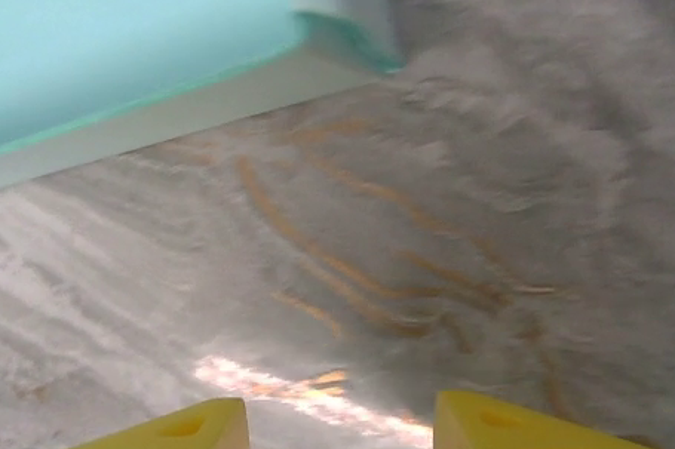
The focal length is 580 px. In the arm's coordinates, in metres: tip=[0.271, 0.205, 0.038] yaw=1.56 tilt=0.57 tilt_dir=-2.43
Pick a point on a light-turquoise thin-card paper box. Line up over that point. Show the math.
Light-turquoise thin-card paper box: pixel (73, 5)
Where the gripper would land: (387, 375)
Offset right in the image ≈ -0.075 m
Offset up in the image ≈ 0.083 m
Image right, in the arm's axes = (cos(yaw), sin(yaw)) = (cos(1.56), sin(1.56)) = (0.011, 1.000)
Image up, in the arm's axes = (-sin(yaw), cos(yaw)) = (-1.000, 0.011)
Move = offset right * image right + offset up * image up = -0.075 * (0.011, 1.000) + 0.083 * (-1.000, 0.011) = (-0.084, -0.074) m
Goal = tip + move = (0.271, 0.205) + (-0.084, -0.074) = (0.187, 0.131) m
Distance to move = sqrt((-0.084)^2 + (-0.074)^2) = 0.112 m
Lined up before moving (within 0.02 m)? 0.112 >= 0.02, so no
